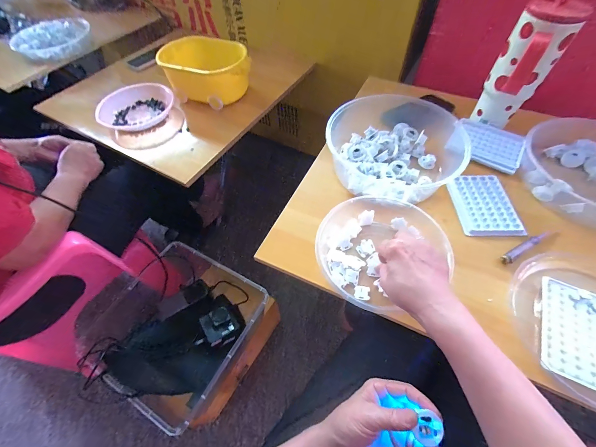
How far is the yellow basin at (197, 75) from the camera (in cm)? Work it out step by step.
Opposite edges: (155, 60), (251, 60)
Actual size ≈ 27.4 cm
Size in pixels = 251 − 155 = 96 px
Focal length ≈ 270 px
Depth = focal length × actual size ÷ size in pixels = 270 × 27.4 ÷ 96 = 77.1 cm
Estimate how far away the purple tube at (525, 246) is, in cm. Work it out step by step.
Opposite edges: (503, 264), (547, 232)
Actual size ≈ 8.6 cm
Size in pixels = √((547 − 503)² + (264 − 232)²) = 54 px
Depth = focal length × actual size ÷ size in pixels = 270 × 8.6 ÷ 54 = 43.0 cm
